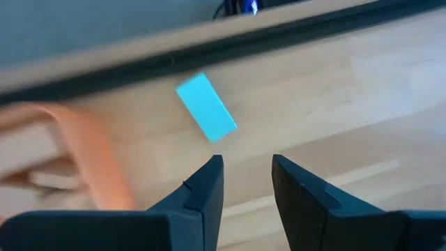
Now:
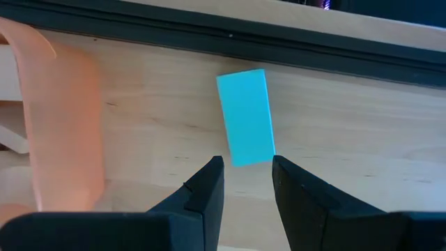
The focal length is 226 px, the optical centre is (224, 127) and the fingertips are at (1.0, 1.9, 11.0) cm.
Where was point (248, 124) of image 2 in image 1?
[208, 111]
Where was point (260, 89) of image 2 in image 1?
[207, 87]
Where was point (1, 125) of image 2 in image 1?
[54, 174]
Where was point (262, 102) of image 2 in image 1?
[211, 94]
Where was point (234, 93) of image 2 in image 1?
[190, 95]
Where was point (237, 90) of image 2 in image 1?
[191, 92]
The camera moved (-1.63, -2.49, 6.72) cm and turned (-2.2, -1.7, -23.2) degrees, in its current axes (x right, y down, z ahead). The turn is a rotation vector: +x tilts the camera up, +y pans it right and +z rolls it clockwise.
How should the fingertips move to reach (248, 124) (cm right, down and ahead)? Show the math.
Same point in image 1: (208, 111)
Lens distortion: small
Without the rotation = (208, 111) rotated by (2.2, 1.7, 23.2) degrees = (224, 99)
Disparity in y = 99 − 124 = -25 px
Pixels from centre = 99 − 127 = -28 px
Depth = (focal length × move down − pixels from centre × move ahead) ÷ disparity = (226 × (-2.49) − (-28) × 6.72) ÷ (-25) = (-562.74 − (-188.16)) ÷ (-25) = -374.58 ÷ (-25) = 15.0 cm
Right of the camera = (x − centre x) × depth ÷ focal length = (248 − 224) × 15.0 ÷ 226 = 1.6 cm
Down from the camera = (y − centre y) × depth ÷ focal length = (124 − 127) × 15.0 ÷ 226 = -0.2 cm
Offset = (right, down, depth) − fingertips = (1.6, -0.2, 15.0) − (1.0, 1.9, 11.0) = (0.6, -2.1, 4.0) cm
Would closing now pinch that exact spot? no
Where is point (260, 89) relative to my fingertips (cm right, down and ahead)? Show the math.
Same point in image 1: (207, 87)
Lens distortion: small
Without the rotation = (207, 87) rotated by (2.2, 1.7, 23.2) degrees = (232, 76)
Disparity in x = 232 − 260 = -28 px
Pixels from centre = 232 − 224 = 8 px
Depth = (focal length × move right − pixels from centre × move ahead) ÷ disparity = (226 × (-1.63) − 8 × 6.72) ÷ (-28) = (-368.38 − 53.76) ÷ (-28) = -422.14 ÷ (-28) = 15.1 cm
Right of the camera = (x − centre x) × depth ÷ focal length = (260 − 224) × 15.1 ÷ 226 = 2.4 cm
Down from the camera = (y − centre y) × depth ÷ focal length = (89 − 127) × 15.1 ÷ 226 = -2.5 cm
Offset = (right, down, depth) − fingertips = (2.4, -2.5, 15.1) − (1.0, 1.9, 11.0) = (1.4, -4.4, 4.1) cm
Would closing now pinch that exact spot? no
